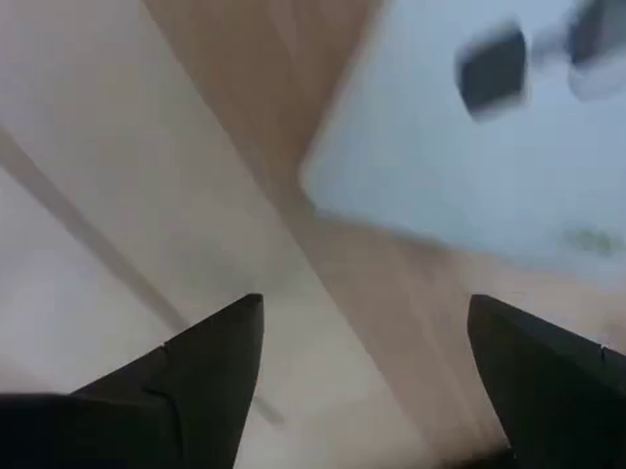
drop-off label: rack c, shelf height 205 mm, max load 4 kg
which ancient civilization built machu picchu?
the inca built it in the 15th century.

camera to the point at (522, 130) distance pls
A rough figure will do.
8 centimetres

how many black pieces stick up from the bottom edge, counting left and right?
two

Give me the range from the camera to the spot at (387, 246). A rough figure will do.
10 centimetres

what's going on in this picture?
it's a blurry close-up of a flat, pale bluish thing with a rounded corner on a brown surface, with black robot parts along the bottom.

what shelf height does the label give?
205 mm

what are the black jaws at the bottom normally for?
grabbing and holding things

